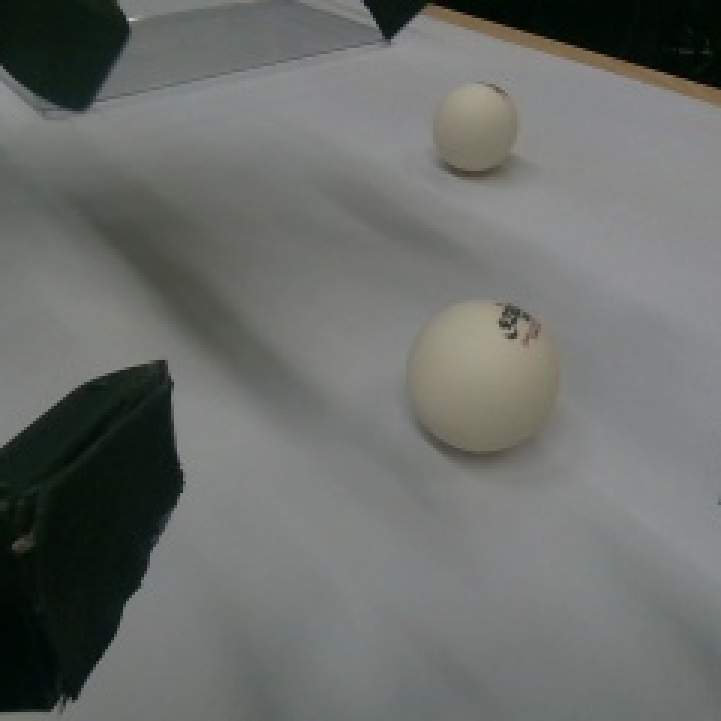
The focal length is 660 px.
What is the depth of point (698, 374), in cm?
20.7
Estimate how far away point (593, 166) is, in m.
0.323
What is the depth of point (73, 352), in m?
0.208
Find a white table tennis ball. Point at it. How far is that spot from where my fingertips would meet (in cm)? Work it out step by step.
Where the fingertips would meet: pixel (435, 398), depth ≈ 11.2 cm
White table tennis ball: pixel (485, 365), depth ≈ 15.4 cm
Ahead = object depth − fingertip depth = 15.4 − 11.2 = 4.2 cm
Right of the fingertips ≈ 1.5 cm
Down from the fingertips ≈ -0.5 cm
Total distance = √(ahead² + right² + down²) = √(4.2² + 1.5² + (-0.5)²) = 4.5 cm
